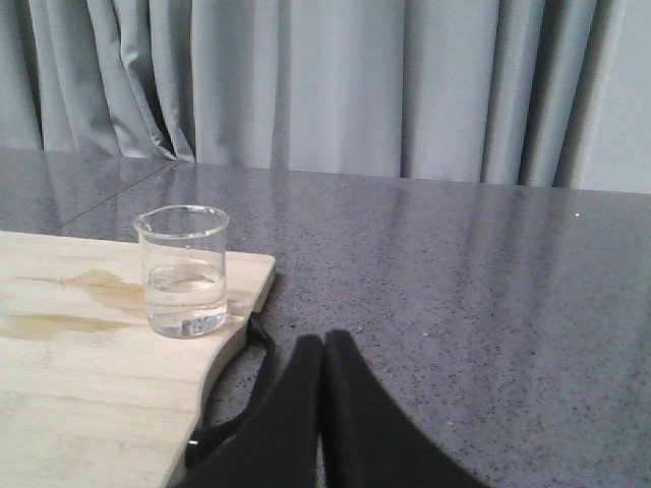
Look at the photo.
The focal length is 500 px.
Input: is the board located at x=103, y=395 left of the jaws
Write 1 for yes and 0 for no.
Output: 1
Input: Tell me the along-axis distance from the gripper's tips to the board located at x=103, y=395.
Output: 0.088 m
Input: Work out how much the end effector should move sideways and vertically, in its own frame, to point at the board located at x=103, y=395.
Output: 0.101 m left and 0.076 m down
